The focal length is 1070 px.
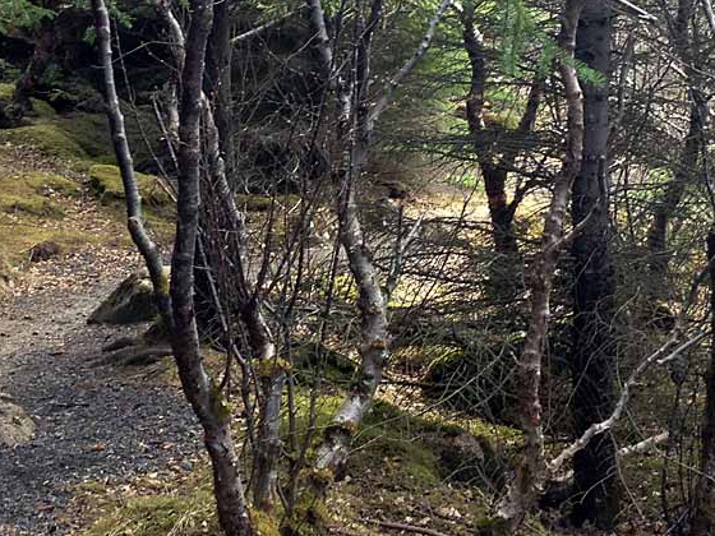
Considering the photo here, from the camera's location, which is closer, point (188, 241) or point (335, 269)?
point (188, 241)

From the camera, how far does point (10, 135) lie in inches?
708

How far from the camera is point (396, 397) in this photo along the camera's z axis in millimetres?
8581

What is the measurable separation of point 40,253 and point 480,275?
23.9ft

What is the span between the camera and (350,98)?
15.3 feet

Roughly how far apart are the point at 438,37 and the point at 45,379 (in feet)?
15.0

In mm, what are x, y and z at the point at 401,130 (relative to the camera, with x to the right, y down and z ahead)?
(368, -1130, 8679)

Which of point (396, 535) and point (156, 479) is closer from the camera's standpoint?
point (396, 535)

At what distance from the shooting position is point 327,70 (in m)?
4.82

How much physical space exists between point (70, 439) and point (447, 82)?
3877 millimetres

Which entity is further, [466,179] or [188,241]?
[466,179]

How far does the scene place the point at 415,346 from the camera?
7.96 meters

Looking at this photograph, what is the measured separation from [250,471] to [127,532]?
60.2 inches

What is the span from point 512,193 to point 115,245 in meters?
6.52

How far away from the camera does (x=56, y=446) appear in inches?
317

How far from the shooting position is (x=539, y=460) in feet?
16.4

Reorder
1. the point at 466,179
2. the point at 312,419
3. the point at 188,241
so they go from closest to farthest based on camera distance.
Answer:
the point at 188,241 → the point at 312,419 → the point at 466,179

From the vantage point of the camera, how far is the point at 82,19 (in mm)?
20574

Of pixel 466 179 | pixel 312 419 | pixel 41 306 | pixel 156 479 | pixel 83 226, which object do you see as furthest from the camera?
pixel 83 226

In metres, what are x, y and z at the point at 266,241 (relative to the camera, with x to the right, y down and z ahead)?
(-0.38, -0.12, 4.65)

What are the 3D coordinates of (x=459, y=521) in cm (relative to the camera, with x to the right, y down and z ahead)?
(58, 141, 611)

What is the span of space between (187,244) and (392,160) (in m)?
5.63

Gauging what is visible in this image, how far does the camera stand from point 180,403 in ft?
28.2
